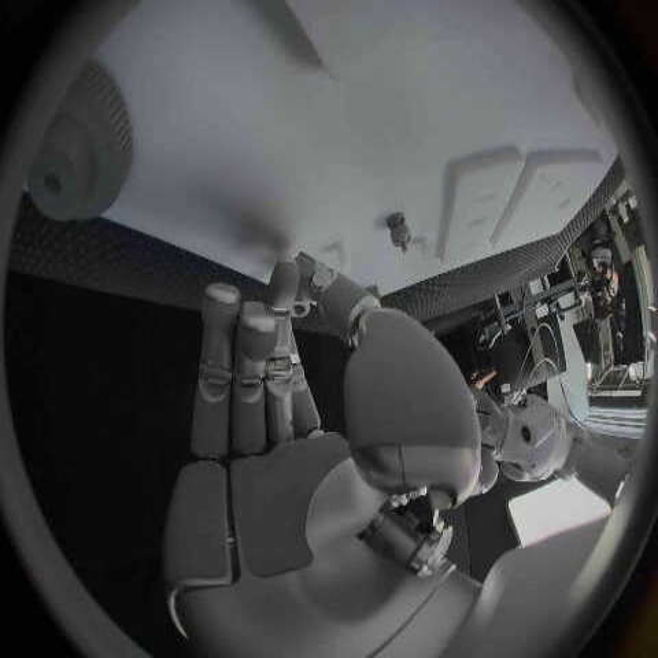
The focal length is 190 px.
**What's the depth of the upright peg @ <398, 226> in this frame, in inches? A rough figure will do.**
4 inches

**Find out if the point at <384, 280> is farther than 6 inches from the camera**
yes

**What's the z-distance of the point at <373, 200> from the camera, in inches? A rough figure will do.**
4 inches

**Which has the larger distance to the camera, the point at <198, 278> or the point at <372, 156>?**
the point at <198, 278>

